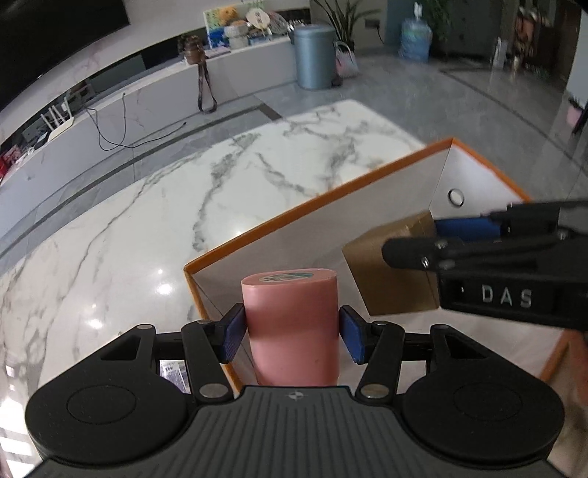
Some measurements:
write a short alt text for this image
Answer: two black robot grippers holding objects over an open white box on a marble-look table.
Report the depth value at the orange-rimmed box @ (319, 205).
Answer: approximately 21.4 centimetres
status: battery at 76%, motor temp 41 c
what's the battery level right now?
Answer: 76%
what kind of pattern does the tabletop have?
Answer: grey marble-like veins on white
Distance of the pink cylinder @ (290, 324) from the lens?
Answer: approximately 12.5 centimetres
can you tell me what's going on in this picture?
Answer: a black gripper is holding a pink object over an open white box on a marble-patterned table, while another black gripper holds a brown block.
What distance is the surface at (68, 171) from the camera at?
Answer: approximately 119.7 centimetres
